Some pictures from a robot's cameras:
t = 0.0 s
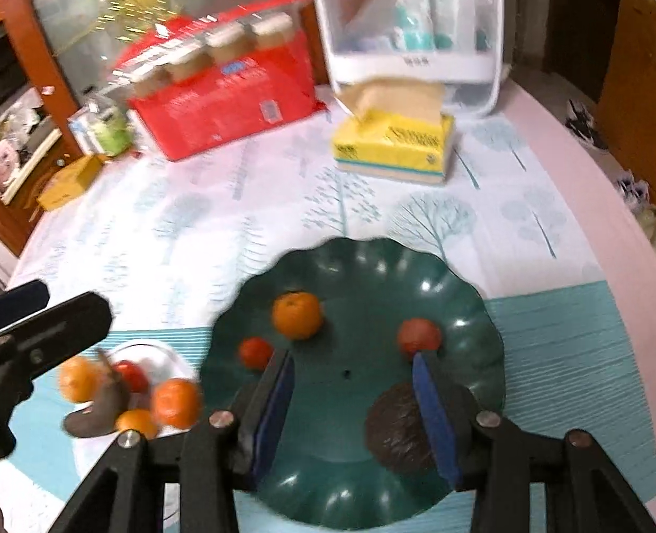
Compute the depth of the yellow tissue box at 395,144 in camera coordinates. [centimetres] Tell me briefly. Somewhere near 33.1 cm.
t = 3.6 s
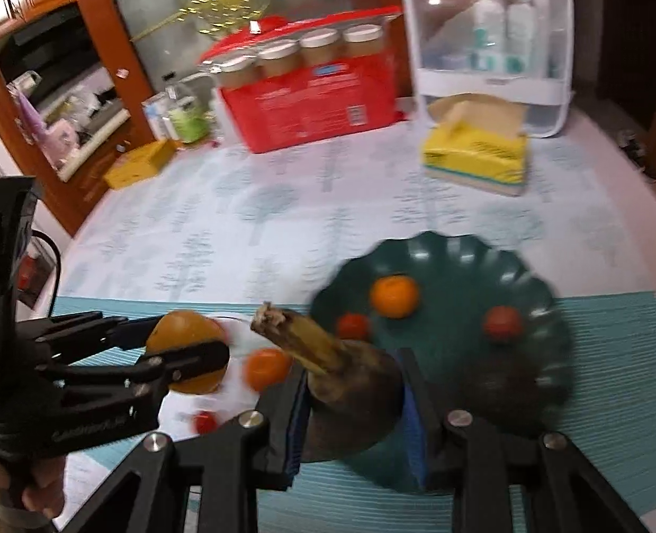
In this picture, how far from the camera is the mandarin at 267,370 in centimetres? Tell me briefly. It's roughly 25.3 cm from the lens.
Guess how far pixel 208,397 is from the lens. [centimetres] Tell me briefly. I'd say 28.6 cm.
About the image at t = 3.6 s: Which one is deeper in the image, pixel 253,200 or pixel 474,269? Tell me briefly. Pixel 253,200.
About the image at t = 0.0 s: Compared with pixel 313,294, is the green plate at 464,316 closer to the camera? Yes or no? Yes
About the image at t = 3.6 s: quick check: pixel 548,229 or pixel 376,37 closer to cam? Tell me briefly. That would be pixel 548,229.
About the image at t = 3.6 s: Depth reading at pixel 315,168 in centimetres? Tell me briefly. Maybe 48.5 cm.
